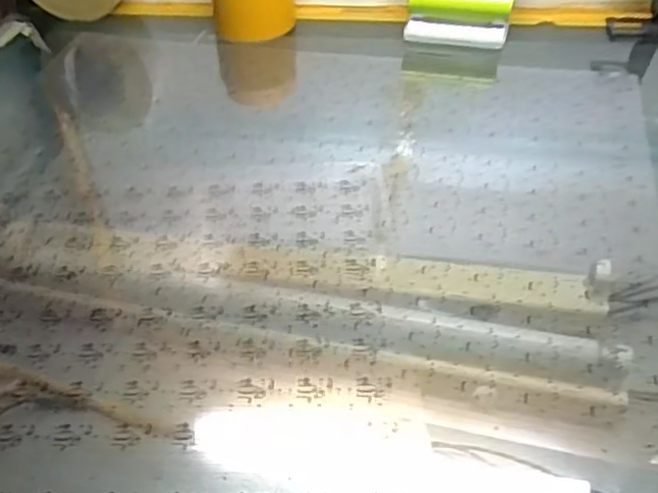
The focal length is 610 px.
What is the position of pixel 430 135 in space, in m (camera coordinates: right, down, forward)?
(0.080, -0.087, 0.543)

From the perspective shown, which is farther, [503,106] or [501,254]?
[503,106]

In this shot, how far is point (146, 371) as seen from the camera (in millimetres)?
349

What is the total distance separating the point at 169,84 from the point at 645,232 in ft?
1.878

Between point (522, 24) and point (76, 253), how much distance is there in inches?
20.71

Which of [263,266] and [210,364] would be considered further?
[263,266]

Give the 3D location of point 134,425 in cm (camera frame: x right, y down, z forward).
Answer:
(-10.8, 9.9, 31.9)

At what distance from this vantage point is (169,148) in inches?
20.83

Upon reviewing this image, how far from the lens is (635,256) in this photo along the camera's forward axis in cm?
43.5

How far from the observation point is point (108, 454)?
0.996ft

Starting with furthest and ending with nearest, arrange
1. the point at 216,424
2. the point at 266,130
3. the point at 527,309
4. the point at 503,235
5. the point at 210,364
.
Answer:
the point at 266,130
the point at 503,235
the point at 527,309
the point at 210,364
the point at 216,424

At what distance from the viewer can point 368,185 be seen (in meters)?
0.488

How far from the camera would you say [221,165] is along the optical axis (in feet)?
1.677

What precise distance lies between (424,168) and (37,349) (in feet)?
1.043

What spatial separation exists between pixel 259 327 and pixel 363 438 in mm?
100

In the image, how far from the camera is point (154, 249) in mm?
430

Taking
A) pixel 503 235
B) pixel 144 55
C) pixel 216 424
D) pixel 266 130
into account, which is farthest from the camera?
pixel 144 55

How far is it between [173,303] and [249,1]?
383 millimetres

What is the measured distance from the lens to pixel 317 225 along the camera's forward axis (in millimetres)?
453

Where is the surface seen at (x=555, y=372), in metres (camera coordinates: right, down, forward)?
(0.126, 0.074, 0.359)

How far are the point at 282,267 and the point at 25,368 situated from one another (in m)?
0.177

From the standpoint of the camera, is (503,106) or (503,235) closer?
(503,235)

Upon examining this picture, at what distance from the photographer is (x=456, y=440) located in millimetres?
320
